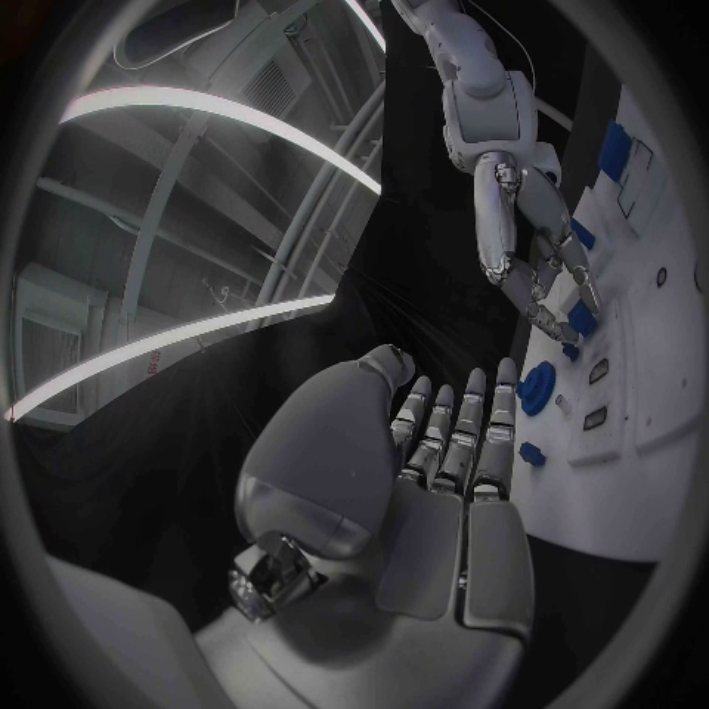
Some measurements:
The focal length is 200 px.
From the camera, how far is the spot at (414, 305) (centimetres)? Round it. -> ~133 centimetres
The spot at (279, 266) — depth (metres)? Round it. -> ~2.27 metres
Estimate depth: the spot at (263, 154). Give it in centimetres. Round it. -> ~168 centimetres
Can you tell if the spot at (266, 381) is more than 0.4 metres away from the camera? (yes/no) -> yes
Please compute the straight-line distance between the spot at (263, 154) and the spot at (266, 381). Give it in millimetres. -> ~2153 millimetres
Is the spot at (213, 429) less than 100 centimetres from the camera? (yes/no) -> yes
